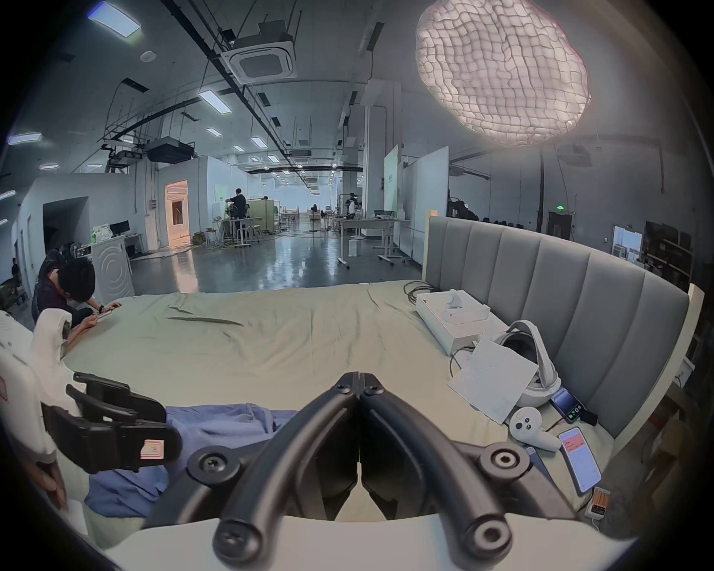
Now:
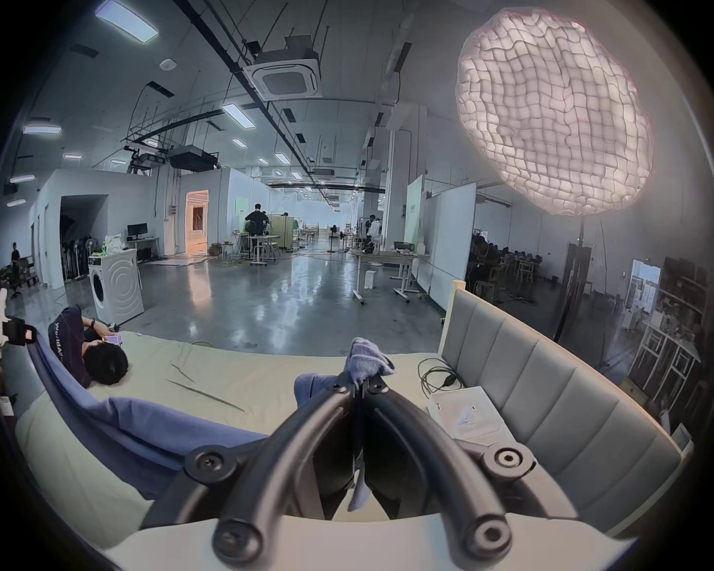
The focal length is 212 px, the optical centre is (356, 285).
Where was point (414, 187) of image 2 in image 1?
[390, 158]
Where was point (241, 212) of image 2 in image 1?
[221, 199]
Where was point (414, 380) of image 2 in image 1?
[401, 296]
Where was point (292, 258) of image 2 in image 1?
[275, 238]
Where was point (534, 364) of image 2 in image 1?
[504, 250]
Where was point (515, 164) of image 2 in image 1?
[470, 109]
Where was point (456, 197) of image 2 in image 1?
[431, 162]
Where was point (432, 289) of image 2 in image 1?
[414, 252]
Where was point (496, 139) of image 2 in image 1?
[452, 91]
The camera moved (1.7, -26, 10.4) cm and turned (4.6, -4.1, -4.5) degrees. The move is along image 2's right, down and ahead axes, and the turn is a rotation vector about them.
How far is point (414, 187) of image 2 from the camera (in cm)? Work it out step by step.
Match in image 1: (390, 158)
Lens distortion: too large to triangulate
Depth ~ 384.6 cm
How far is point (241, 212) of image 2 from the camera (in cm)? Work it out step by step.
Match in image 1: (221, 199)
Lens distortion: too large to triangulate
Depth ~ 623.7 cm
